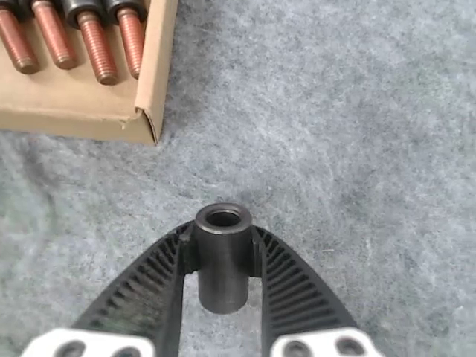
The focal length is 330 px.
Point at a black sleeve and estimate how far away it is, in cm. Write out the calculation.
Location: (222, 260)
Opposite edges: (220, 203), (225, 313)
Apparent size = sqrt((225 - 220)**2 + (313 - 203)**2) = 110 px
Real size ~ 4.0 cm
Depth = focal length * real size / apparent size = 330 * 4.0 / 110 = 12.0 cm
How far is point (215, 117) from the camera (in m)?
0.167
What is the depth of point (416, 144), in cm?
17.4
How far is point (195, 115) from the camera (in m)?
0.166
